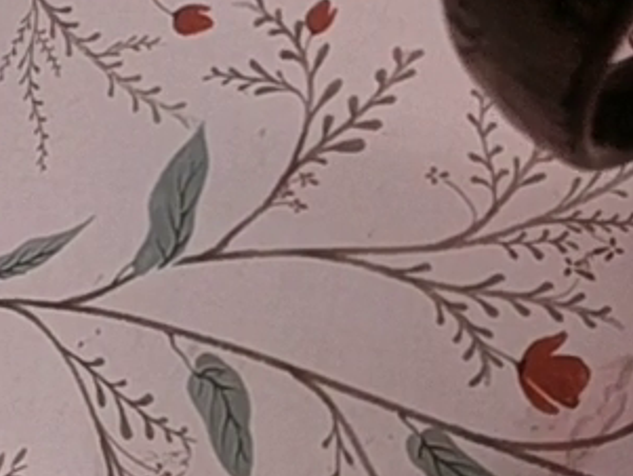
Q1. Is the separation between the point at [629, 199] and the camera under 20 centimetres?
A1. Yes

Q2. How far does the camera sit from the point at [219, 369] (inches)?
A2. Approximately 4.7 inches

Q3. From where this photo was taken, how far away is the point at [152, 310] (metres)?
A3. Approximately 0.127 metres

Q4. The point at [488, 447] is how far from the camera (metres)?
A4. Approximately 0.103 metres

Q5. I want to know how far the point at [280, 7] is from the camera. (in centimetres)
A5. Approximately 13.5 centimetres

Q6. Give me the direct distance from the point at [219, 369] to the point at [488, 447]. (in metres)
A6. Approximately 0.047 metres

